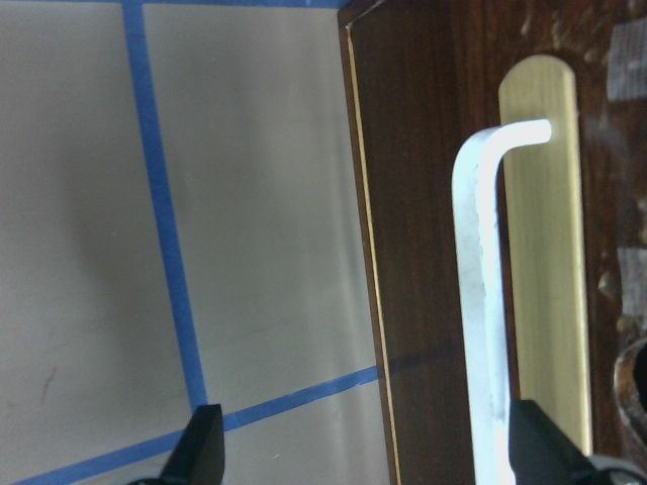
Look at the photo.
Operator: In your own frame, how far and which ways do you need to move to touch the brass-coloured plate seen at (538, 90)?
A) 5.6 centimeters left, 10.7 centimeters down, 0.3 centimeters forward B) 5.6 centimeters right, 10.7 centimeters up, 0.3 centimeters forward C) 5.6 centimeters left, 10.7 centimeters up, 0.3 centimeters forward D) 5.6 centimeters right, 10.7 centimeters down, 0.3 centimeters forward
Robot: B
